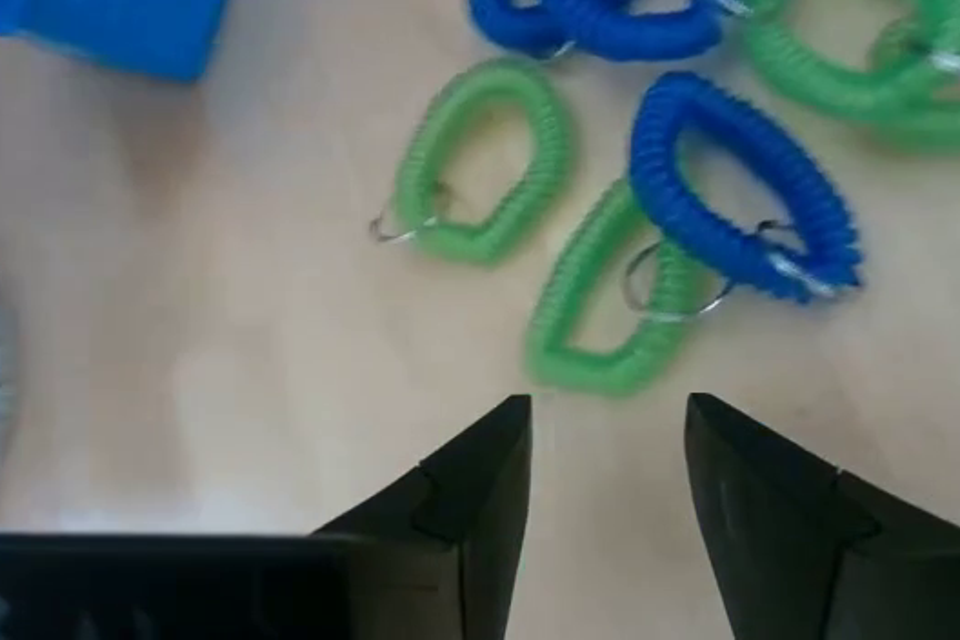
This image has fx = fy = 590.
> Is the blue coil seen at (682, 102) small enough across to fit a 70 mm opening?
yes
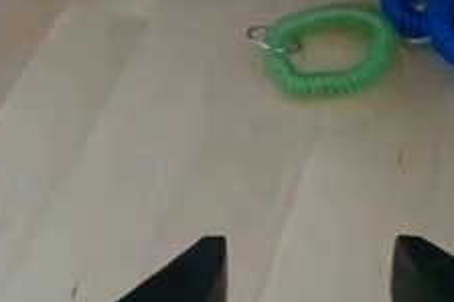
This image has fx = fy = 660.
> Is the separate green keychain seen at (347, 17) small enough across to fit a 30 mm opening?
no
